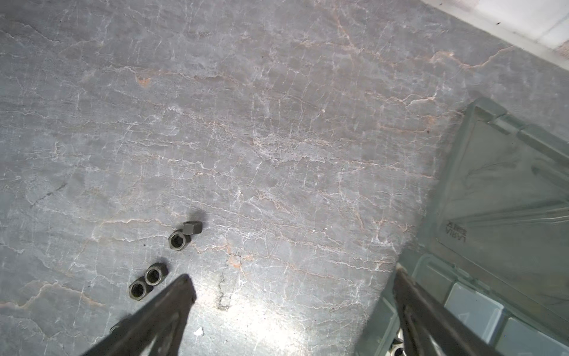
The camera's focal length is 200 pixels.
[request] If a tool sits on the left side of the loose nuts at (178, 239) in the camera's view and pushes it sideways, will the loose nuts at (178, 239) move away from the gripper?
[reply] No.
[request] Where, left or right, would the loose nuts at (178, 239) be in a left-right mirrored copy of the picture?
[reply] Right.
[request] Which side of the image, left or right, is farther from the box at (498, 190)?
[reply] Left.
